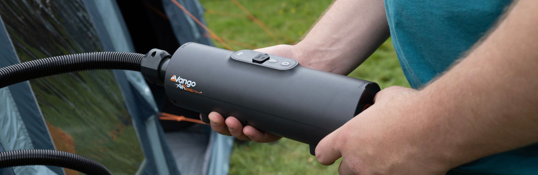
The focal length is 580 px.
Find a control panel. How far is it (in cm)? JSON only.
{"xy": [265, 59], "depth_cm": 76.4}
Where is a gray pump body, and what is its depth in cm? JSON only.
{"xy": [265, 91], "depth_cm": 73.0}
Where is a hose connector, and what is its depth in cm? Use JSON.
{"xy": [154, 66], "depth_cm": 80.6}
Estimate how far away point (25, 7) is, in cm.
103.3
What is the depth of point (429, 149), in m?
0.610
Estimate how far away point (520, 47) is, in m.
0.544
